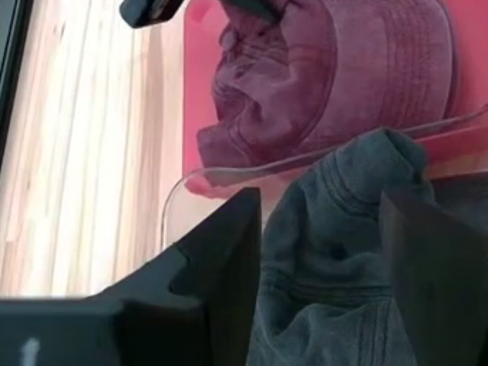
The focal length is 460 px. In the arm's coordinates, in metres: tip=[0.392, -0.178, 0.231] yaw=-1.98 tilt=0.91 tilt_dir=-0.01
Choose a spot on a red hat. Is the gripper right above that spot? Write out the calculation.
Red hat: at (363, 57)
Spot straight below the gripper: (461, 308)
Gap right in the picture: about -0.026 m
Gap up in the picture: about 0.151 m
Picture right, in the arm's axes = (cos(yaw), sin(yaw)) = (cos(-1.98), sin(-1.98)) = (-0.398, -0.917)
Picture up, in the arm's axes = (-sin(yaw), cos(yaw)) = (0.917, -0.398)
Move = gap right * picture right + gap up * picture up = -0.026 * (-0.398, -0.917) + 0.151 * (0.917, -0.398) = (0.149, -0.036) m
Target = tip + move = (0.392, -0.178) + (0.149, -0.036) = (0.541, -0.214) m
Length of the move = sqrt(0.149^2 + (-0.036)^2) = 0.153 m
Lined up (within 0.02 m)? 0.153 >= 0.02, so no
